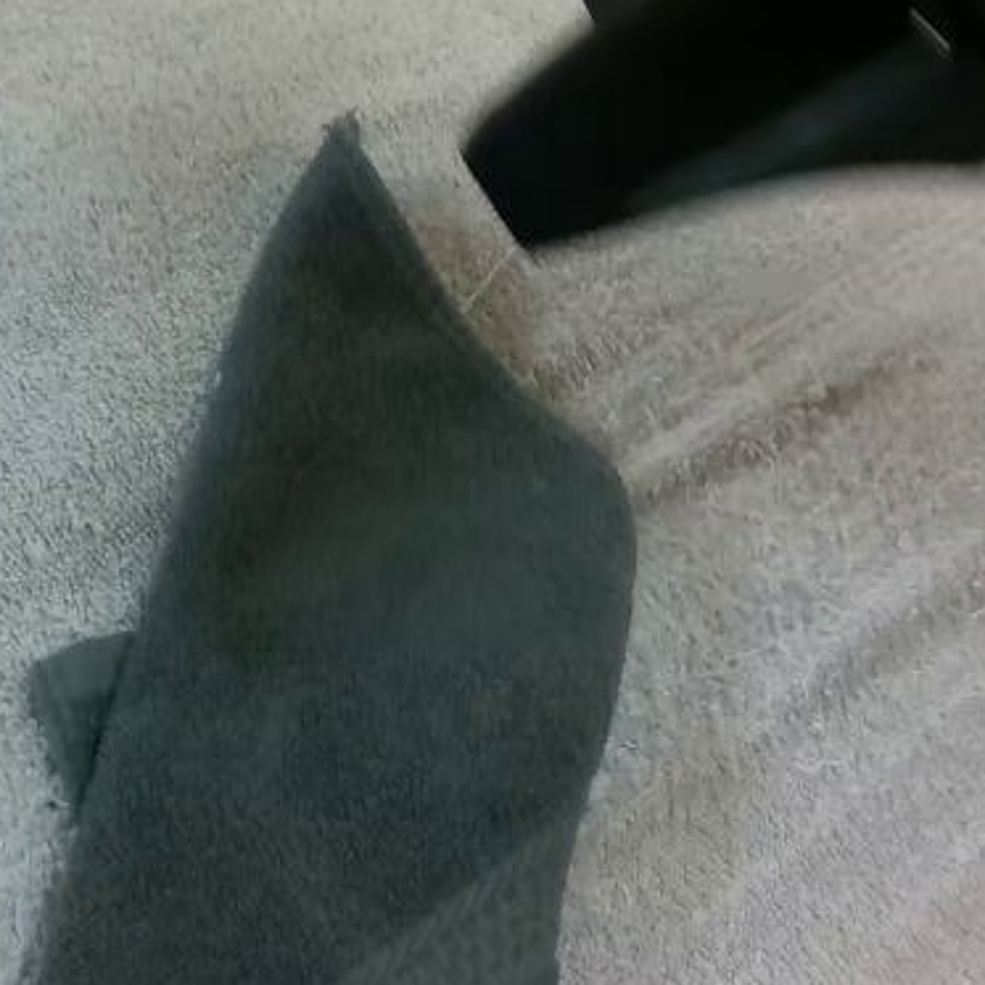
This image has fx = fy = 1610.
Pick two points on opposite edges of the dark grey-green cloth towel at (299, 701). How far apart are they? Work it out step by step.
Actual size ≈ 12.3 cm
Edges: (83, 659), (594, 760)
Apparent size = √((594 − 83)² + (760 − 659)²) = 521 px
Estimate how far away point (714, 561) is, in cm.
43.0
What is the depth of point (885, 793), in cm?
41.4
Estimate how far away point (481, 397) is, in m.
0.427
